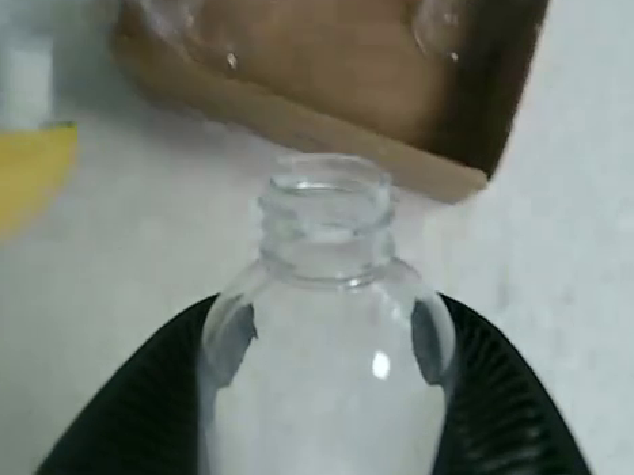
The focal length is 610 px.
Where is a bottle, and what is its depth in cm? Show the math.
Position in the image: (325, 372)
Edges: (200, 360), (452, 360)
Size in pixels = 452 − 200 = 252 px
True size ≈ 4.6 cm
Depth = focal length × true size ÷ size in pixels = 610 × 4.6 ÷ 252 = 11.1 cm
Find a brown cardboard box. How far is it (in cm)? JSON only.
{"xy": [330, 73], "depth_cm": 30.3}
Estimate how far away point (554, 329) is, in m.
0.288
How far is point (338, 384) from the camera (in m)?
0.107
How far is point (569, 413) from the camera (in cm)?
28.1
